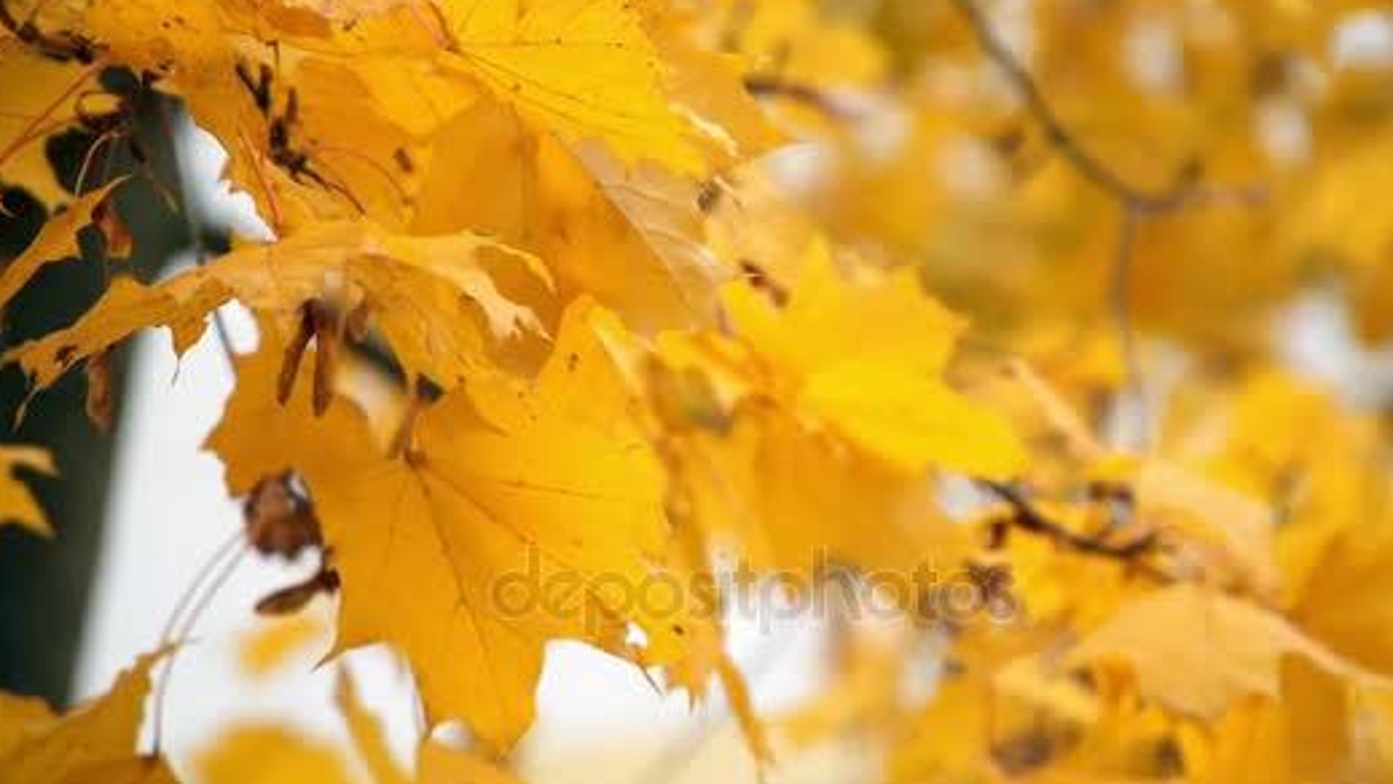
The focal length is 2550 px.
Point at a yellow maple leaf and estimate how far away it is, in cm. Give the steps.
Pixel: (334, 272)
Opposite edges: (6, 358), (538, 272)
Apparent size = sqrt((538 - 6)**2 + (358 - 272)**2) = 539 px
Physical size ~ 14.3 cm
Distance = focal length * physical size / apparent size = 2550 * 14.3 / 539 = 67.7 cm
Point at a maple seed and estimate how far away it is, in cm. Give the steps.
Pixel: (323, 358)
Opposite edges: (320, 417), (323, 304)
Apparent size = sqrt((323 - 320)**2 + (417 - 304)**2) = 113 px
Physical size ~ 3.2 cm
Distance = focal length * physical size / apparent size = 2550 * 3.2 / 113 = 72.2 cm
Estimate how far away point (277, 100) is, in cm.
75.6
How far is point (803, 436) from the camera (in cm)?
90.4
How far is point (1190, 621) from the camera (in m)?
0.889
